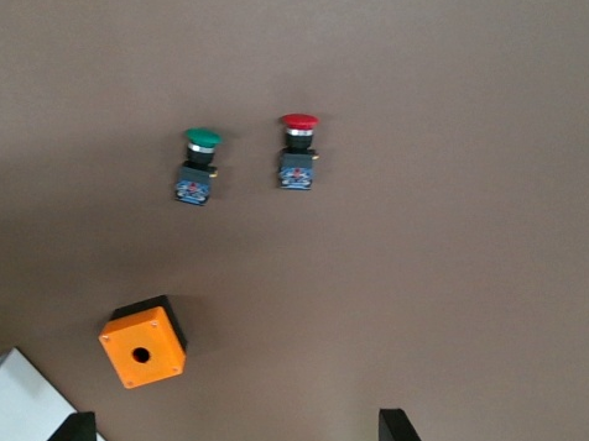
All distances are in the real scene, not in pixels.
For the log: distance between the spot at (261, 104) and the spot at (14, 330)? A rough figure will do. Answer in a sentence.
The distance from the spot at (261, 104) to the spot at (14, 330) is 42 cm.
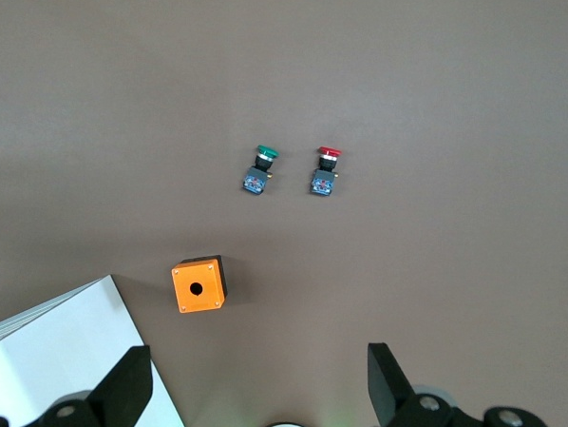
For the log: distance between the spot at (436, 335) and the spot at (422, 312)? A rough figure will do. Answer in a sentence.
The distance from the spot at (436, 335) to the spot at (422, 312) is 5 cm.
